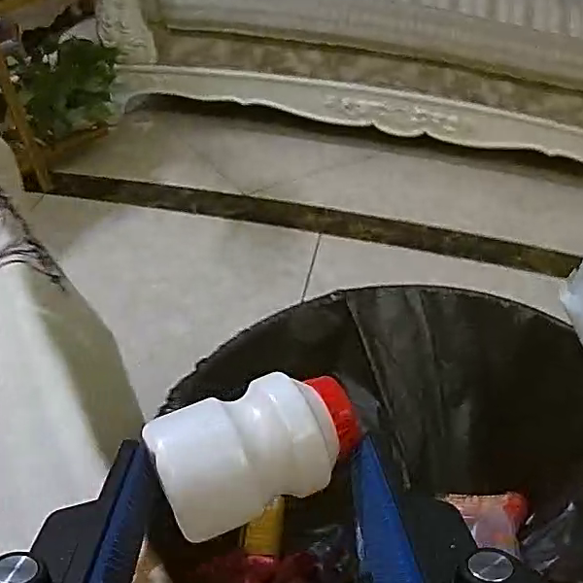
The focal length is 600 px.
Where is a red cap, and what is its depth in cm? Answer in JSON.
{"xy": [331, 394], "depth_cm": 11.7}
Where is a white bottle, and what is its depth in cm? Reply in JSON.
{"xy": [223, 460], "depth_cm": 10.7}
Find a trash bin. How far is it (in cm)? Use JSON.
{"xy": [477, 394], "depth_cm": 33.2}
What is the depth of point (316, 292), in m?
1.152
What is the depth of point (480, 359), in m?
0.329
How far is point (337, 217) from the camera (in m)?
1.324
